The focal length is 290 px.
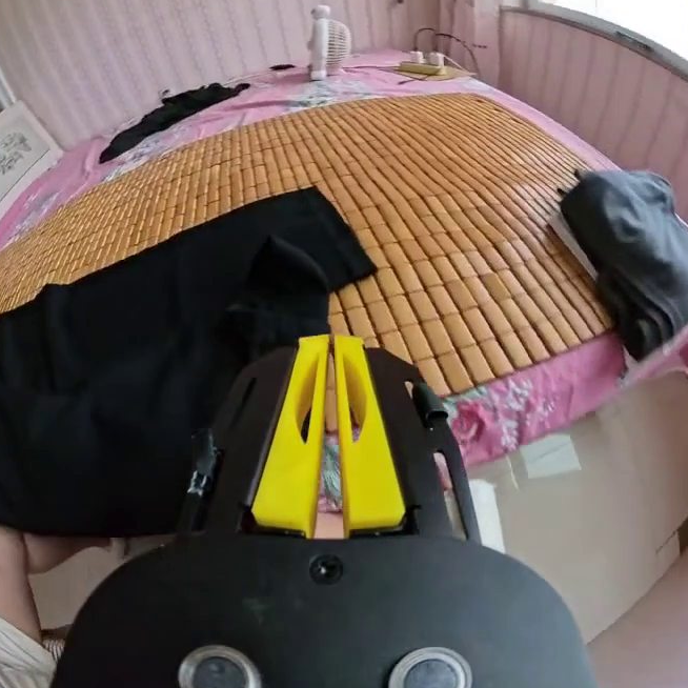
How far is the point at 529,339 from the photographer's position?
0.904 feet

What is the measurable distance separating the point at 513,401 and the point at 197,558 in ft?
0.938

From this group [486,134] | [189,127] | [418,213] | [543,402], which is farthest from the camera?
[189,127]

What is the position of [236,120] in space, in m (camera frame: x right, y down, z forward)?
(-0.315, -0.667, 0.693)

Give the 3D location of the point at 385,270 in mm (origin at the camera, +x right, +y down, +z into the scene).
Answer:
(48, -84, 333)

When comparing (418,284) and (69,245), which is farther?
(69,245)

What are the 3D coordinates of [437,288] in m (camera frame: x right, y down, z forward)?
(0.104, -0.061, 0.315)

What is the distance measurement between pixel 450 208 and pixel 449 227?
0.044 metres

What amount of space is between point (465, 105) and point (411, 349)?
0.801m

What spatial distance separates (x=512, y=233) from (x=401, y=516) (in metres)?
0.410

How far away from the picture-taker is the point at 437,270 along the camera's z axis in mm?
329

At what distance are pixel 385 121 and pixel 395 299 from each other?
532mm

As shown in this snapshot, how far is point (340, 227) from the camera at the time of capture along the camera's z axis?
37.1 cm

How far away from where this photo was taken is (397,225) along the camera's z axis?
1.213 feet

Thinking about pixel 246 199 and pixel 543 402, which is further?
pixel 246 199

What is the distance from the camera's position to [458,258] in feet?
1.098

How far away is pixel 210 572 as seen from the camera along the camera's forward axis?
0.042m

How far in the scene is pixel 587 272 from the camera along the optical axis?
30.8cm

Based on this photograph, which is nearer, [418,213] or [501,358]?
[501,358]

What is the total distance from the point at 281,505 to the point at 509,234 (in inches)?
16.45

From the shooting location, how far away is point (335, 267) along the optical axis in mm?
337

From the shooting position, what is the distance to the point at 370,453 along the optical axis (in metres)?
0.072

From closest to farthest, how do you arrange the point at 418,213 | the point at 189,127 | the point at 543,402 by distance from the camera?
the point at 543,402 < the point at 418,213 < the point at 189,127
